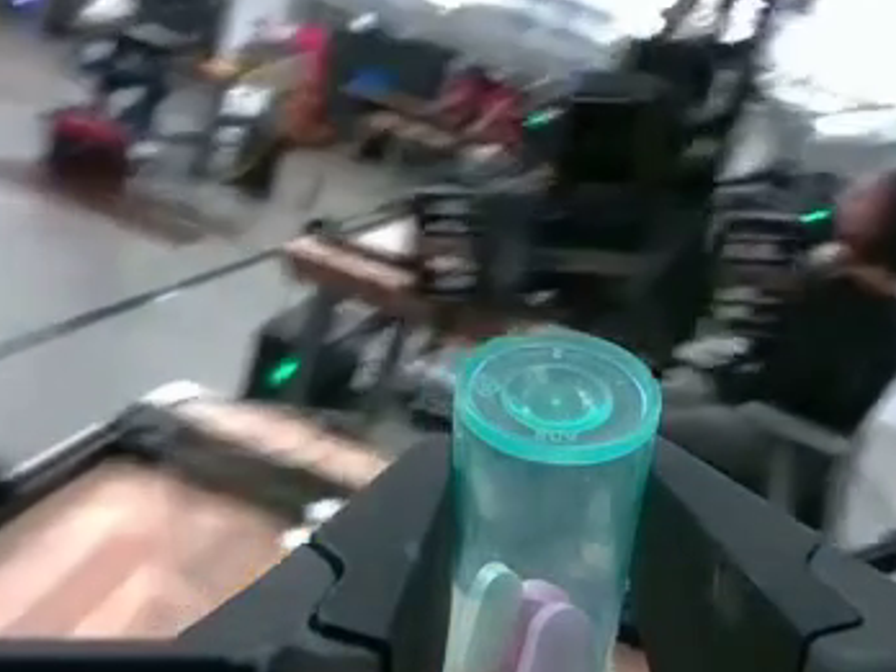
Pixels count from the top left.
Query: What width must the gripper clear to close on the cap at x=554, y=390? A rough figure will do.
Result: ~24 millimetres
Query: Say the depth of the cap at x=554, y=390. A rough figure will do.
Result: ~97 millimetres
